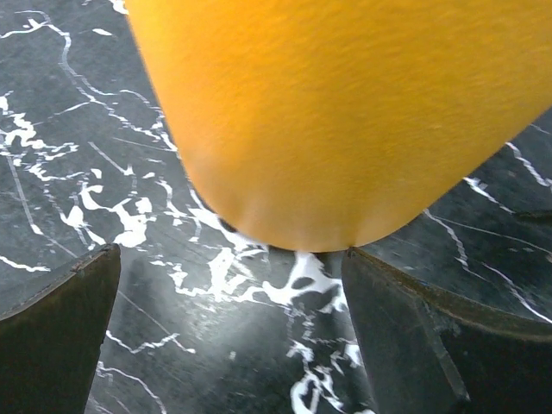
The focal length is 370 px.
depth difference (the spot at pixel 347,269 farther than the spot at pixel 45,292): 0.062 meters
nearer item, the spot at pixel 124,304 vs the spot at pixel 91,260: the spot at pixel 91,260
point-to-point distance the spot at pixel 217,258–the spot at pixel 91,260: 0.061 meters
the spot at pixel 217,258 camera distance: 0.168 meters
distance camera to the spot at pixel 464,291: 0.169 meters
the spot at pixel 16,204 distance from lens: 0.170 meters
